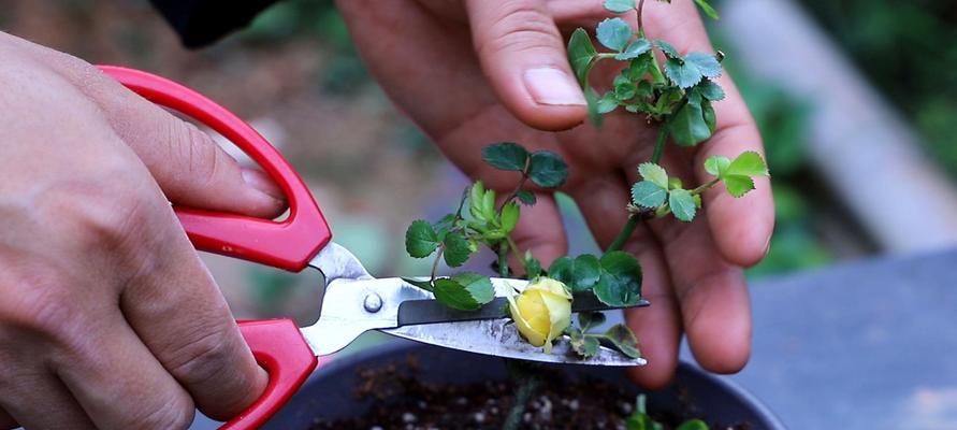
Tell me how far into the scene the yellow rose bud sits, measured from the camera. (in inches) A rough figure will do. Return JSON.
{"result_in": 15}

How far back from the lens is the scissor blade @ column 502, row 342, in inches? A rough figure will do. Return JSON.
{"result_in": 16}

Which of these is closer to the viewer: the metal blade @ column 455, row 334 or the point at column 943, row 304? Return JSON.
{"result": "metal blade @ column 455, row 334"}

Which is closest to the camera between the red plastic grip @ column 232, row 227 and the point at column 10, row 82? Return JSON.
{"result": "point at column 10, row 82"}

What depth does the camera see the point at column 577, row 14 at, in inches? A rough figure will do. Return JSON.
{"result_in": 18}

